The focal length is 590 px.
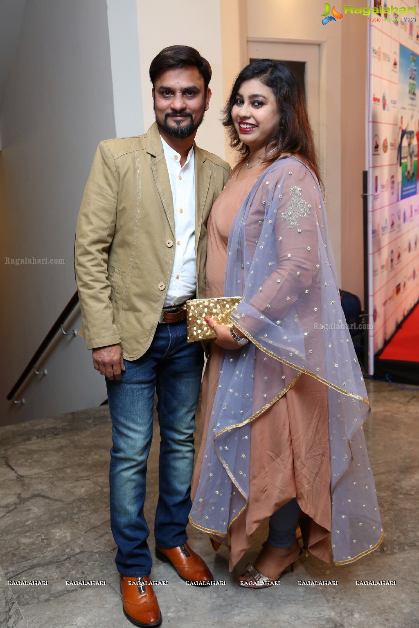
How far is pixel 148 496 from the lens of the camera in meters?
2.45

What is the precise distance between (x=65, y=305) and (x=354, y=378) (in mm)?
3435

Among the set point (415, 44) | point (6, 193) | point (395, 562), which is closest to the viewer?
point (395, 562)

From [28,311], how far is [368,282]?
3.62m

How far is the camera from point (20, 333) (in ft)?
21.5

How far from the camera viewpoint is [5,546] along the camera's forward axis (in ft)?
6.97

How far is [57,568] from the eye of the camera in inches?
78.4

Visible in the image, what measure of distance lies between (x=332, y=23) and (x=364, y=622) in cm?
439

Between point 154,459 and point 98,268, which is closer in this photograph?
point 98,268

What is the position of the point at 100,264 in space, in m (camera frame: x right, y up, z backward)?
(-0.31, 0.14, -1.65)

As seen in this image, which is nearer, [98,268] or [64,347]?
[98,268]

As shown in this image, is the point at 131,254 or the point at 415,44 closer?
the point at 131,254

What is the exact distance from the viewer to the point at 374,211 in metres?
3.81

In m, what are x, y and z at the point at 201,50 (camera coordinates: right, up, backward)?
(-0.05, 1.42, -3.15)

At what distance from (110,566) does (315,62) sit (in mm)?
4128

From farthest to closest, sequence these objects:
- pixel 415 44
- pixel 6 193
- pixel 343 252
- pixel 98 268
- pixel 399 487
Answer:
pixel 6 193 > pixel 343 252 > pixel 415 44 > pixel 399 487 > pixel 98 268

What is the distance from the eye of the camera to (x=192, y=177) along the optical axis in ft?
5.77

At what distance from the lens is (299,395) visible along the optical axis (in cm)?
165

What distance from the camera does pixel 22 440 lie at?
3.12 meters

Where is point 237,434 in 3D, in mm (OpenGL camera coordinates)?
(78, -341, -1656)

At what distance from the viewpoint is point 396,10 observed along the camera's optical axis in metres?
3.85

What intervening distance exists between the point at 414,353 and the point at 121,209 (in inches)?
116

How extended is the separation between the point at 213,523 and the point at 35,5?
4455mm
